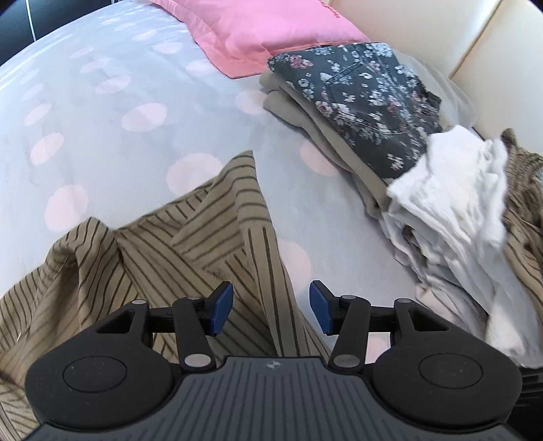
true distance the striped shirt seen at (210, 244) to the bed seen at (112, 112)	30 centimetres
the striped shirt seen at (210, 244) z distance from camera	24 centimetres
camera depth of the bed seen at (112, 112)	32 centimetres
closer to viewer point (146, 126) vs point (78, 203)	Point (78, 203)
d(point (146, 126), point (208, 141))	11 centimetres
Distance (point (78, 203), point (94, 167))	6 centimetres
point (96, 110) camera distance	32 centimetres
